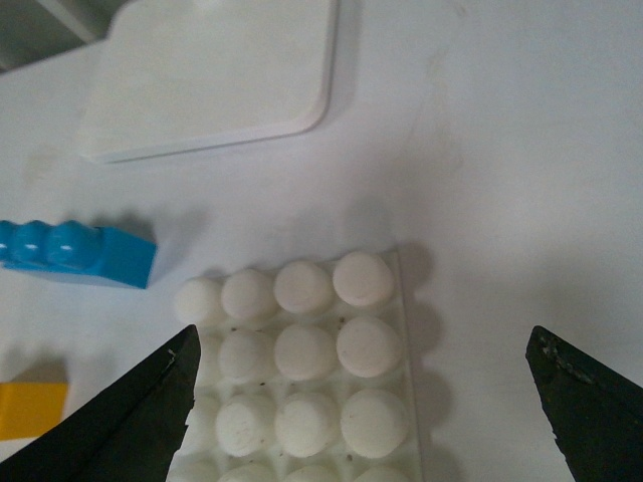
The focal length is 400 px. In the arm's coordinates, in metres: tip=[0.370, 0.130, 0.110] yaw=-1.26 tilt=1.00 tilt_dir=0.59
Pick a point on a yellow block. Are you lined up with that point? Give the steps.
Yellow block: at (30, 406)
Going straight down, the gripper lands at: (420, 375)
Error right in the picture ≈ -0.225 m
Error up in the picture ≈ -0.015 m
Picture right, in the arm's axes = (cos(yaw), sin(yaw)) = (cos(-1.26), sin(-1.26)) = (0.306, -0.952)
Picture up, in the arm's axes = (-sin(yaw), cos(yaw)) = (0.952, 0.306)
Move = error right × picture right + error up × picture up = -0.225 × (0.306, -0.952) + (-0.015) × (0.952, 0.306) = (-0.083, 0.210) m
New position = tip + move = (0.370, 0.130) + (-0.083, 0.210) = (0.287, 0.340) m
Distance to move = √((-0.083)² + 0.210²) = 0.226 m
Lined up (within 0.02 m)? 0.226 ≥ 0.02, so no
